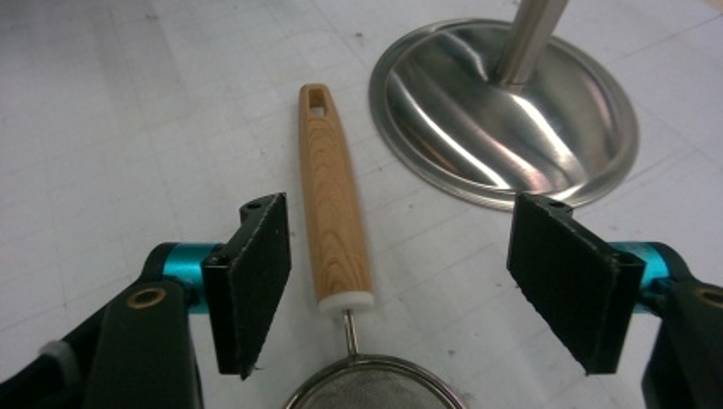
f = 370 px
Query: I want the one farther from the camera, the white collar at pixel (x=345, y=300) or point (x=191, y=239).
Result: point (x=191, y=239)
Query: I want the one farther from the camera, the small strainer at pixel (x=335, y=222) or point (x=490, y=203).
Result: point (x=490, y=203)
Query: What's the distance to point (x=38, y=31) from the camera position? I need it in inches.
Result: 9.2
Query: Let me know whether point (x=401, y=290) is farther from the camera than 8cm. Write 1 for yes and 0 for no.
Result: 1
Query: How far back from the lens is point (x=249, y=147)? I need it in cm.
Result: 18.8
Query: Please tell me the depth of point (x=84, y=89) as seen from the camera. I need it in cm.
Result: 20.8
